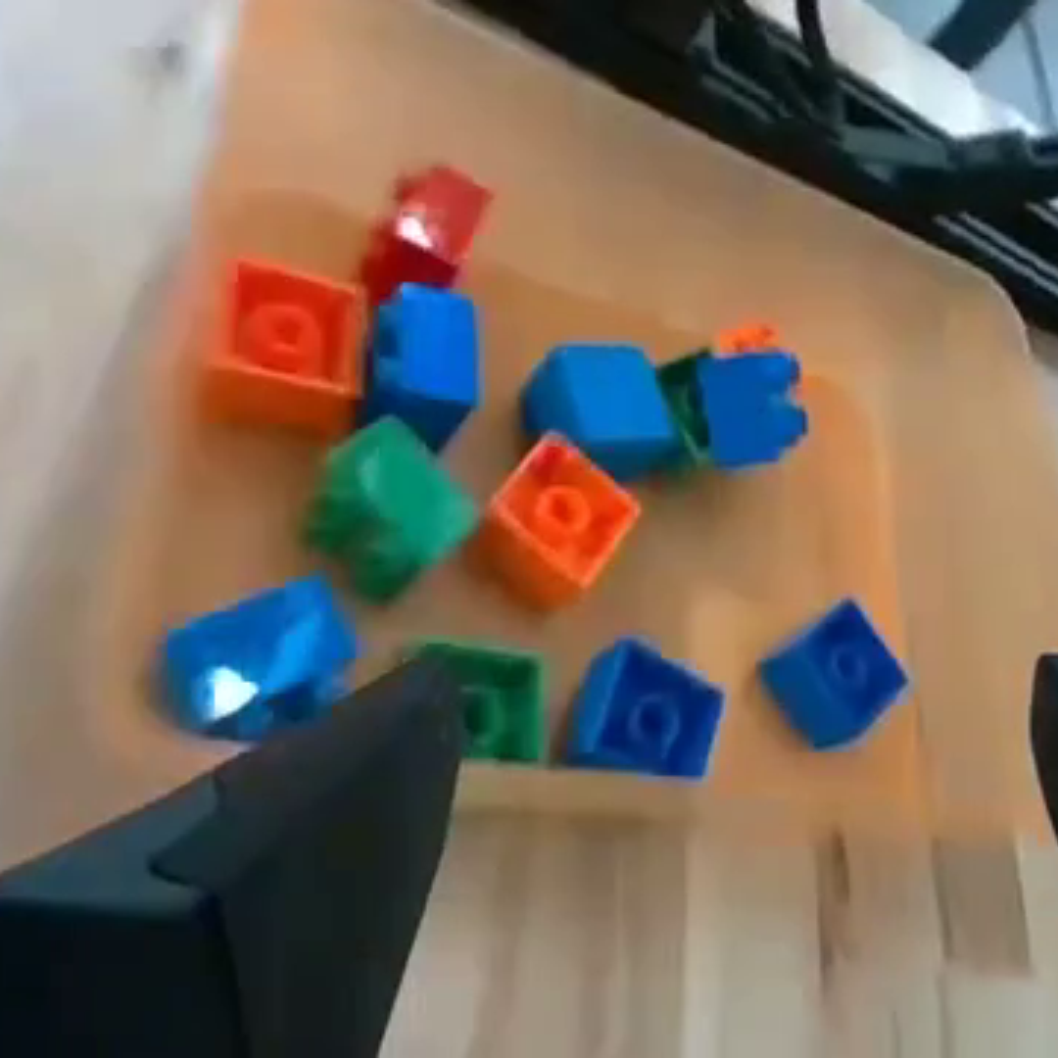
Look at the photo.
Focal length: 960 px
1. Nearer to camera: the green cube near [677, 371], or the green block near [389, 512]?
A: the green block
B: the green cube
A
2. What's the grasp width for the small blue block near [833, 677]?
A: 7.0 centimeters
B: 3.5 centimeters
B
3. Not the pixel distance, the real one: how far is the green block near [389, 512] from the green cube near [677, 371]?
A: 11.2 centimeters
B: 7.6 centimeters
A
